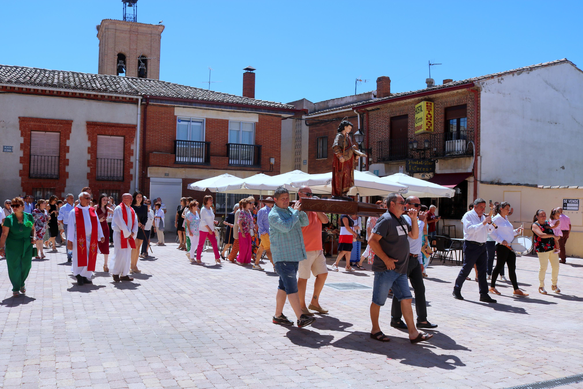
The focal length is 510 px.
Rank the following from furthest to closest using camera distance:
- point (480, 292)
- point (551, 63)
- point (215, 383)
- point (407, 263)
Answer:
1. point (551, 63)
2. point (480, 292)
3. point (407, 263)
4. point (215, 383)

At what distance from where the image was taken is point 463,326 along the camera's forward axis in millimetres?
6688

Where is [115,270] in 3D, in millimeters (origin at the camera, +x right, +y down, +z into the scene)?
(-3329, 1446, 9625)

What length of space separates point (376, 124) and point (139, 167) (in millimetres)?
11751

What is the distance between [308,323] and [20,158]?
20171 mm

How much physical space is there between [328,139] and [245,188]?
13.9 m

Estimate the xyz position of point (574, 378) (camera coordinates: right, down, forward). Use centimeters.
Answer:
(265, 172, 475)

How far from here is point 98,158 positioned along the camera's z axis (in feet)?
76.7

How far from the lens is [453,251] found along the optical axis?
17.7 metres

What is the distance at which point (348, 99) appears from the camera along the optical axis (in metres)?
30.6

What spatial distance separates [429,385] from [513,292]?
5.94 metres

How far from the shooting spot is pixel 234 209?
13.7m

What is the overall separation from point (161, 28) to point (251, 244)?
114ft

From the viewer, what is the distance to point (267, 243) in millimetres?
12086

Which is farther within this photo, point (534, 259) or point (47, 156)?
point (47, 156)

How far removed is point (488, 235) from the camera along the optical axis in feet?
31.5

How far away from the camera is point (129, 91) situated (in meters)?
23.5

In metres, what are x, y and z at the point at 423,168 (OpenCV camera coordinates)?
(5.74, -1.14, 22.03)

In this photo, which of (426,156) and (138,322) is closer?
(138,322)

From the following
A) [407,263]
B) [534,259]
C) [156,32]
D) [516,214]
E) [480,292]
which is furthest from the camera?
[156,32]

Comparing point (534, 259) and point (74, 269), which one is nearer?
point (74, 269)

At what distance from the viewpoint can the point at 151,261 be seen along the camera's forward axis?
13.1 metres

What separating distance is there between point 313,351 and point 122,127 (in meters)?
20.3
